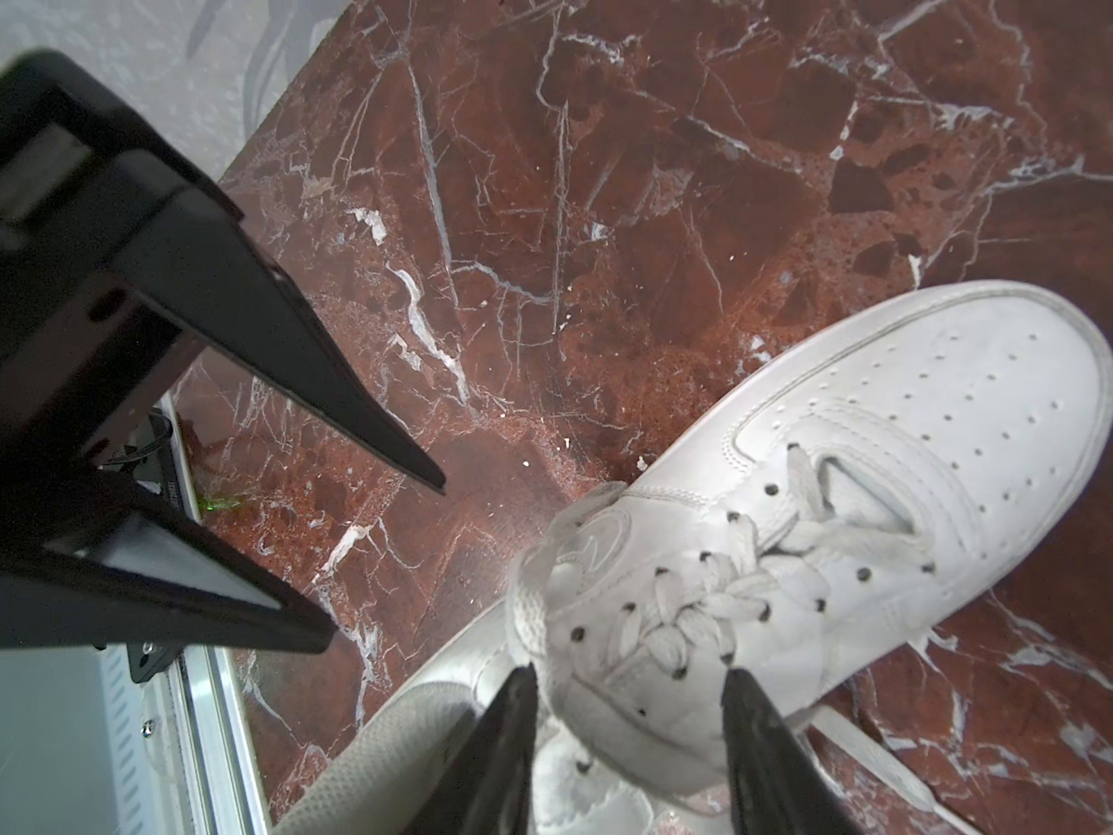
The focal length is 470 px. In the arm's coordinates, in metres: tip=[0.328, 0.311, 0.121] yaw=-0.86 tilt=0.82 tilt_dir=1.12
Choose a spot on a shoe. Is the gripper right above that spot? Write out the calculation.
Shoe: pixel (879, 474)
Where the gripper would land: (646, 672)
Gap right in the picture ≈ 0.056 m
Gap up in the picture ≈ 0.043 m
Picture right, in the arm's axes = (cos(yaw), sin(yaw)) = (cos(-0.86), sin(-0.86)) = (0.652, -0.758)
Picture up, in the arm's axes = (-sin(yaw), cos(yaw)) = (0.758, 0.652)
Move = gap right × picture right + gap up × picture up = 0.056 × (0.652, -0.758) + 0.043 × (0.758, 0.652) = (0.069, -0.014) m
New position = tip + move = (0.328, 0.311) + (0.069, -0.014) = (0.397, 0.297) m
Distance to move = √(0.069² + (-0.014)²) = 0.070 m
Lined up (within 0.02 m)? 0.070 ≥ 0.02, so no
